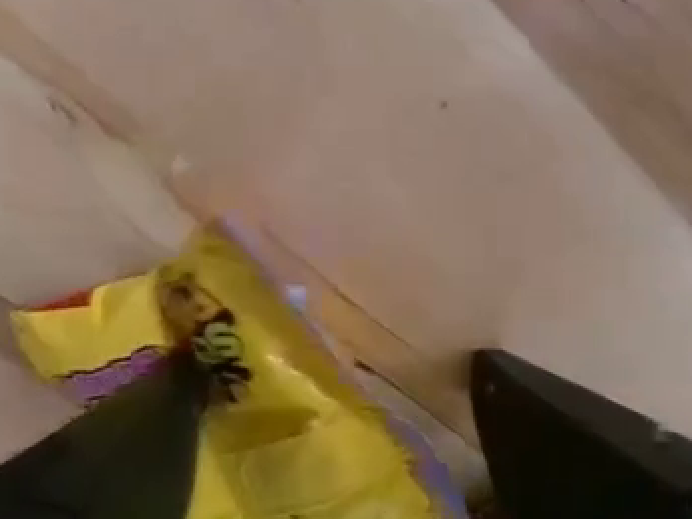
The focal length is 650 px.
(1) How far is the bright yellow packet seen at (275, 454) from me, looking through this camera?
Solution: 95 millimeters
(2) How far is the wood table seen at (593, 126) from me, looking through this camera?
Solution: 88 millimeters
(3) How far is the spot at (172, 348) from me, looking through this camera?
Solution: 95 millimeters
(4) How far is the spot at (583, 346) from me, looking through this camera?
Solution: 106 millimeters
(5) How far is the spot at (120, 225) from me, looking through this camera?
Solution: 97 millimeters
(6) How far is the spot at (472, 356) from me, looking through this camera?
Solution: 108 millimeters
